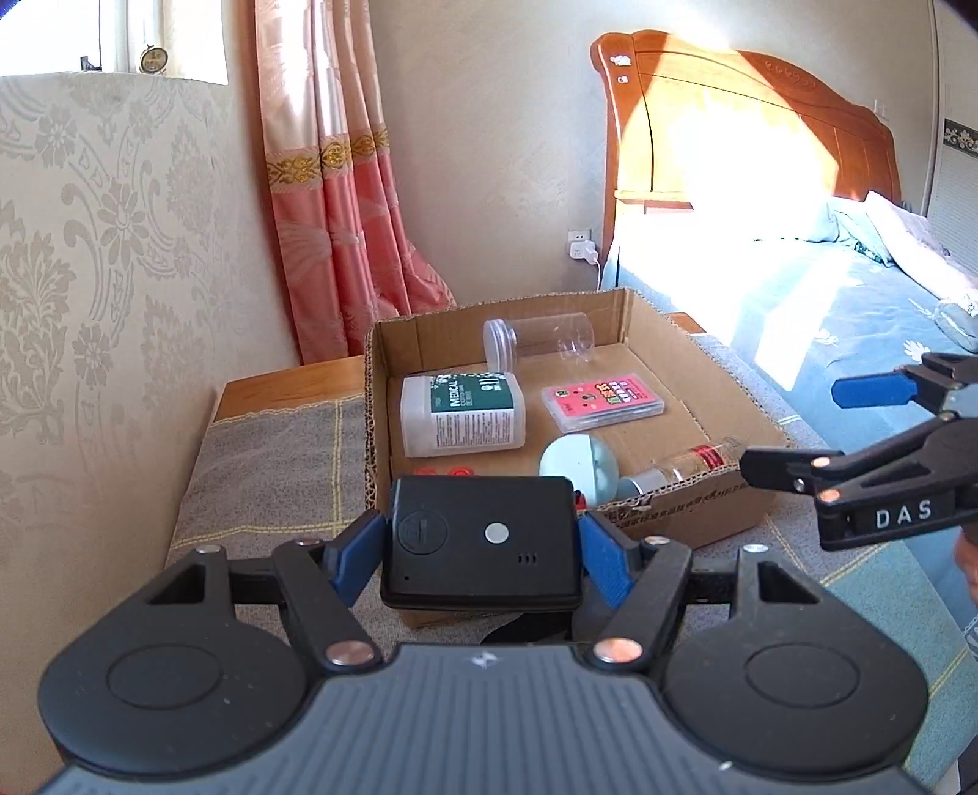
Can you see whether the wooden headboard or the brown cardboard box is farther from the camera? That would be the wooden headboard.
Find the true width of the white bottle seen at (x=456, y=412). 0.08 metres or so.
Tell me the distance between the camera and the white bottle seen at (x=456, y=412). I'd say 0.30 metres.
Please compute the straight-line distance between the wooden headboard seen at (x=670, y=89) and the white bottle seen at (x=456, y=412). About 1.42 metres apart.
